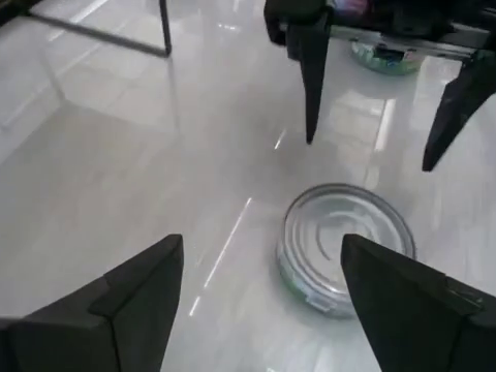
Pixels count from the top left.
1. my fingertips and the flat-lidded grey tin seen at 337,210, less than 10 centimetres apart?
no
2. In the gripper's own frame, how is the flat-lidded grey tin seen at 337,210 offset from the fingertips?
5.9 centimetres to the right; 3.4 centimetres down; 11.0 centimetres forward
